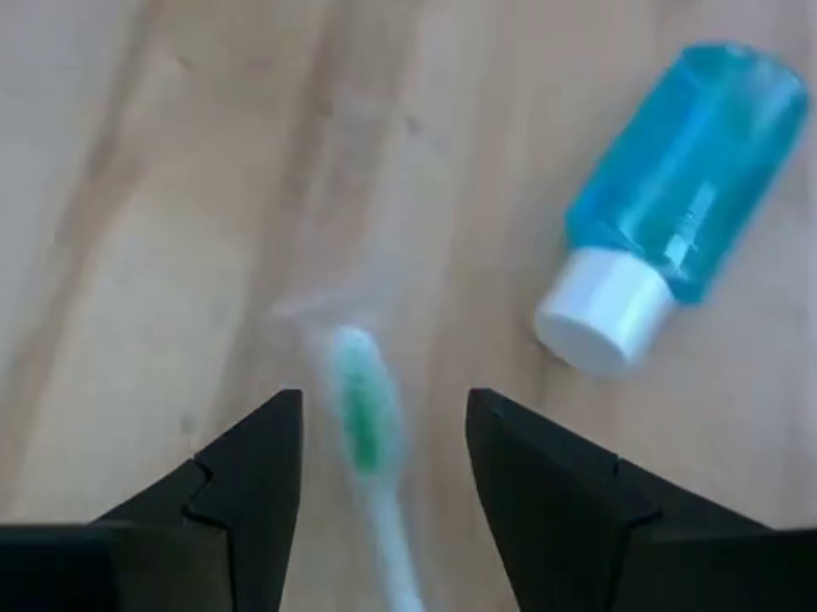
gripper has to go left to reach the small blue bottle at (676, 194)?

no

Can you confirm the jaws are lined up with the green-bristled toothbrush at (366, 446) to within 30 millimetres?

yes

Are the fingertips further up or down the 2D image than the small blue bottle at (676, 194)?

down

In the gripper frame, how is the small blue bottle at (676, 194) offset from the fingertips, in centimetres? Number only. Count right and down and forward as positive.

[6.6, -3.8, 2.6]

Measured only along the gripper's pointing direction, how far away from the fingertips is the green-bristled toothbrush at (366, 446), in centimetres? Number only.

0.8

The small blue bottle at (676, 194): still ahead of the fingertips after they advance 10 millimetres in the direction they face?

yes

